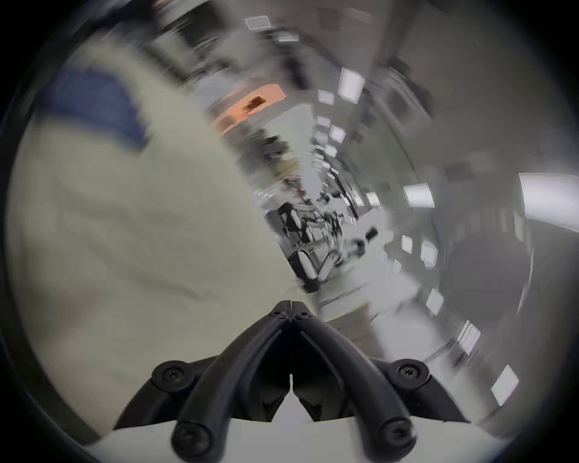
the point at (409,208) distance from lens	565.5 cm.
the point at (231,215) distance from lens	63.2 cm.
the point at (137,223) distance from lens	23.3 cm.
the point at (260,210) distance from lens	107.0 cm.
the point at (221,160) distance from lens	81.8 cm.
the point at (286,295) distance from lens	80.9 cm.
